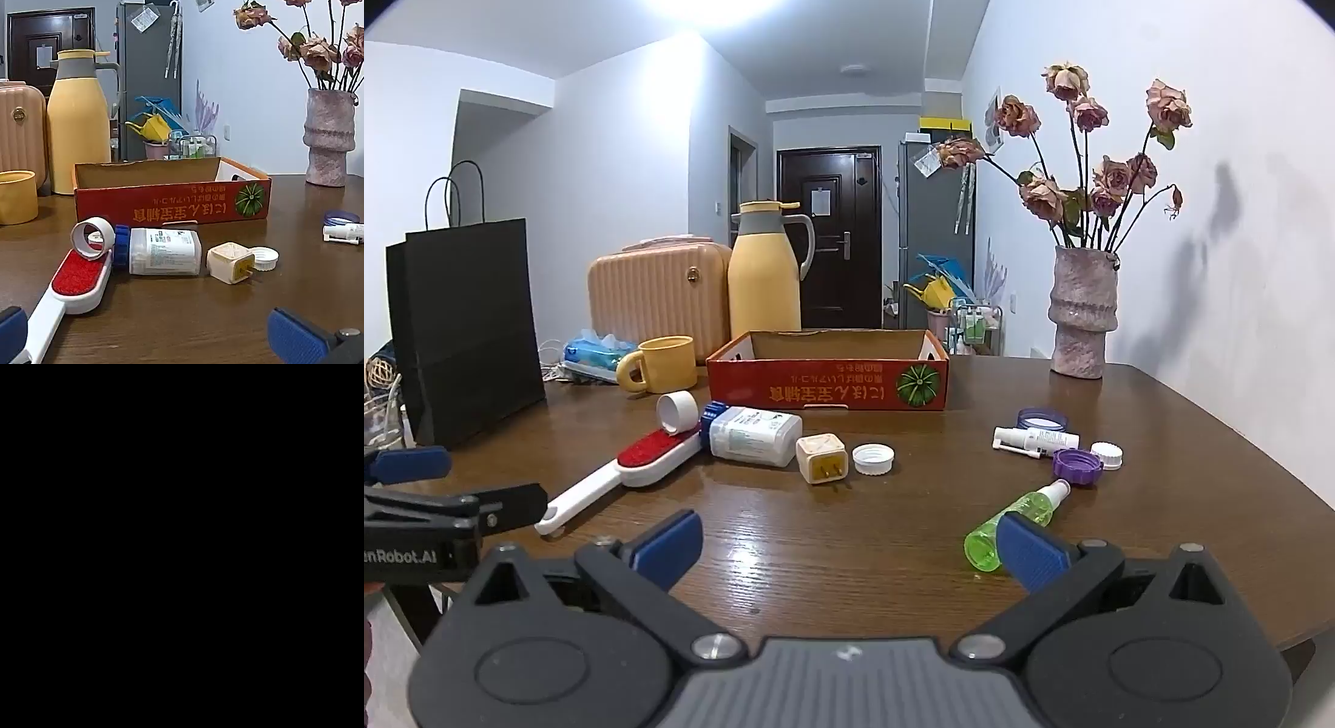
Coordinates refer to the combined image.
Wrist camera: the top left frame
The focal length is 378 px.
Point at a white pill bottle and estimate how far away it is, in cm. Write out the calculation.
Location: (161, 252)
Edge pixels: (156, 275), (159, 228)
Size in the image = √((159 - 156)² + (275 - 228)²) = 47 px
Real size ≈ 5.8 cm
Depth = focal length · real size / size in the image = 378 · 5.8 / 47 = 46.6 cm
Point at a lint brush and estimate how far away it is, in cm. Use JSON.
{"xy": [70, 292], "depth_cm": 36.0}
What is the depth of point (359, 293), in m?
0.387
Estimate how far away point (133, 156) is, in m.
3.428
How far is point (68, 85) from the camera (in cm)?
74.7
